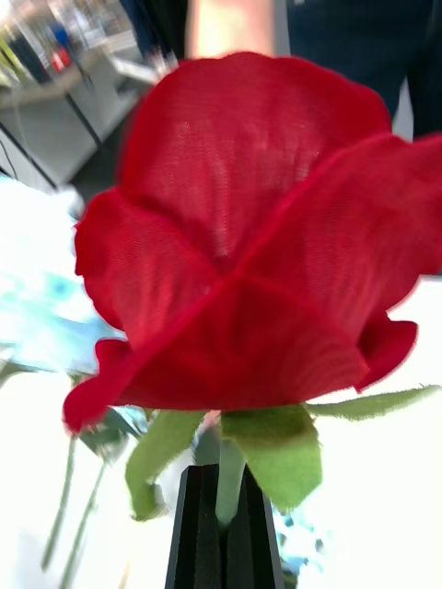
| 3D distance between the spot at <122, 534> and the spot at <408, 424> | 34.2 centimetres |
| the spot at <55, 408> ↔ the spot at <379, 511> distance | 46.1 centimetres |
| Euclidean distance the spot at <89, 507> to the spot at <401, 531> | 35.1 centimetres |
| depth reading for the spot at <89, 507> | 44.6 centimetres |
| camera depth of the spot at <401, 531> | 32.5 centimetres |
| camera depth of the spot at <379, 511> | 33.9 centimetres |
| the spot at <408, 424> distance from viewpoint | 37.1 centimetres |
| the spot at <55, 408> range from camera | 55.9 centimetres |
